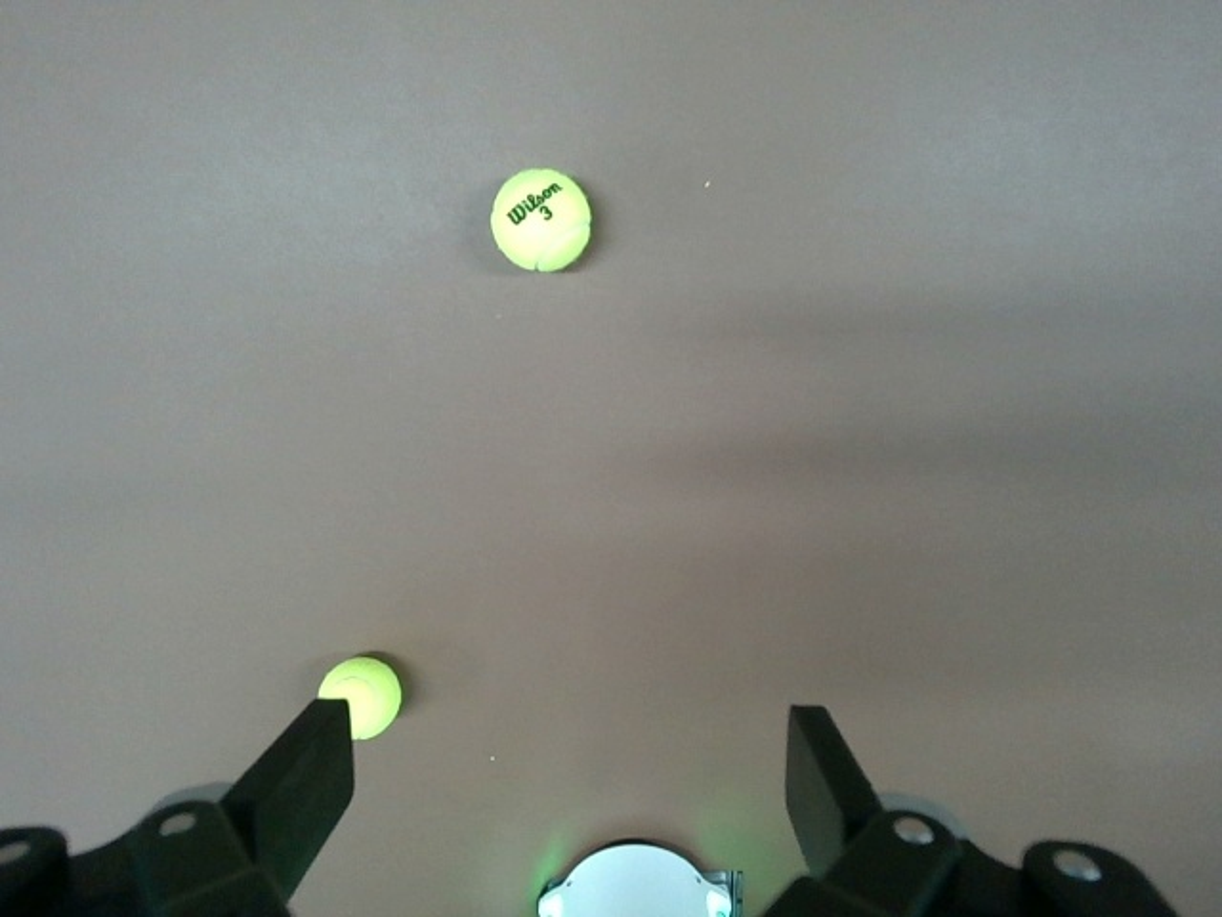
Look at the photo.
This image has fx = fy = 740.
the ball @ (541,209) physical width: 7 cm.
the ball @ (541,209) depth (from camera): 49 cm.
